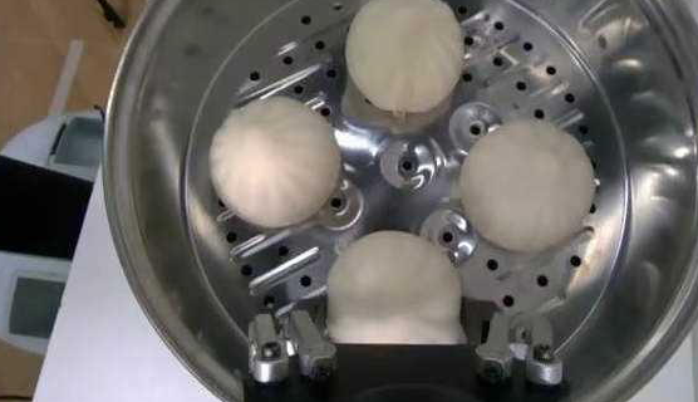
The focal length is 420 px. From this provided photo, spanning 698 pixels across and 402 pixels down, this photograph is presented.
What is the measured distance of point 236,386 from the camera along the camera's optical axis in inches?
6.97

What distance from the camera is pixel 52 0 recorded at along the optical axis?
1.413m

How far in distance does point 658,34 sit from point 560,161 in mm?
75

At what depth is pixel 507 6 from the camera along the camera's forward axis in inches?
10.96

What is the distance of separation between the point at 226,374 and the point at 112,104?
13.8 cm

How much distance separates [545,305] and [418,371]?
127 millimetres

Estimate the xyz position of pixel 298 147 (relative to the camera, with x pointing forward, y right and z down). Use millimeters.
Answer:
(234, -28, -29)

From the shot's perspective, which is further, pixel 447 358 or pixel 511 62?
pixel 511 62

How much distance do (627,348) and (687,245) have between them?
0.180ft

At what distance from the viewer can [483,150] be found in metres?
0.234

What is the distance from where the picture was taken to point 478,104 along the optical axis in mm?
271

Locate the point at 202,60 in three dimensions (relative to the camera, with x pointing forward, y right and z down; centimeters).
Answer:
(26.0, -8.9, -8.5)

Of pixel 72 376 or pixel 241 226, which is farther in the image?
pixel 72 376

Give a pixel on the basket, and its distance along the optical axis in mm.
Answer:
(671, 138), 204 mm

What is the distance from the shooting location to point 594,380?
0.574ft

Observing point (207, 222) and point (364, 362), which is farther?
point (207, 222)

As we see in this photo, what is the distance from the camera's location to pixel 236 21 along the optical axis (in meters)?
0.271

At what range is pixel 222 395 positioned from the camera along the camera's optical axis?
0.570 feet
